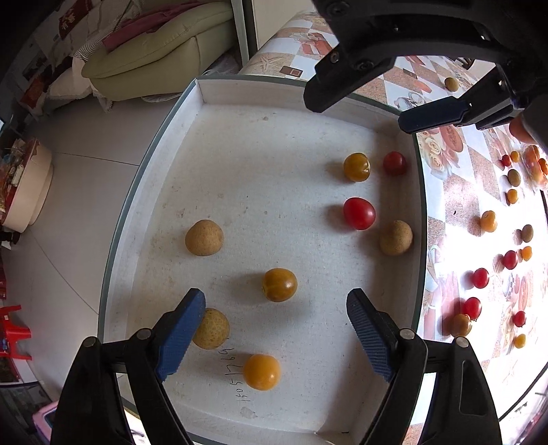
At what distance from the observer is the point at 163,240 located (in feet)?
0.493

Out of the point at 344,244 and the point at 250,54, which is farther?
the point at 250,54

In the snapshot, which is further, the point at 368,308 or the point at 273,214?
the point at 273,214

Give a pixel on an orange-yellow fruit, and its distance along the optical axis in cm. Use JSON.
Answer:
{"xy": [279, 284], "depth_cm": 12.4}

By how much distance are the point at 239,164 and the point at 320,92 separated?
0.100m

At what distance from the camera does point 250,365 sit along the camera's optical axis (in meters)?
0.112

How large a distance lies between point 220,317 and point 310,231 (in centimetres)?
8.5

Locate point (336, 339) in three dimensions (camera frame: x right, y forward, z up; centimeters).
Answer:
(4.2, 13.1, -7.4)

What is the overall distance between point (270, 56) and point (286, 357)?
33.7cm

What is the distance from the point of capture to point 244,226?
0.151 m

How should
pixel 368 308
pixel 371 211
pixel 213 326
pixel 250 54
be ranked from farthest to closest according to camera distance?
1. pixel 250 54
2. pixel 371 211
3. pixel 213 326
4. pixel 368 308

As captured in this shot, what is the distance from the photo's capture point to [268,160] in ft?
0.543

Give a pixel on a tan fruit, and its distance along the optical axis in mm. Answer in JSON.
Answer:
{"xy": [204, 237], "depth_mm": 127}

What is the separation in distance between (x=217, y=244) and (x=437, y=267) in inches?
7.10

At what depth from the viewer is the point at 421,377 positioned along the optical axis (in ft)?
0.148

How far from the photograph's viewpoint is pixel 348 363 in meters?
0.127

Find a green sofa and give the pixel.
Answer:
(147, 58)

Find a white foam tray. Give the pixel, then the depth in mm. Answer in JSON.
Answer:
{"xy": [239, 147], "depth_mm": 170}

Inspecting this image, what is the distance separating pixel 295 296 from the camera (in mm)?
139

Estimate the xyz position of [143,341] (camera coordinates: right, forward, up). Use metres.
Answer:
(-0.053, 0.064, -0.043)

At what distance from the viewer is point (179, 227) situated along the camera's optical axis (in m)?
0.152
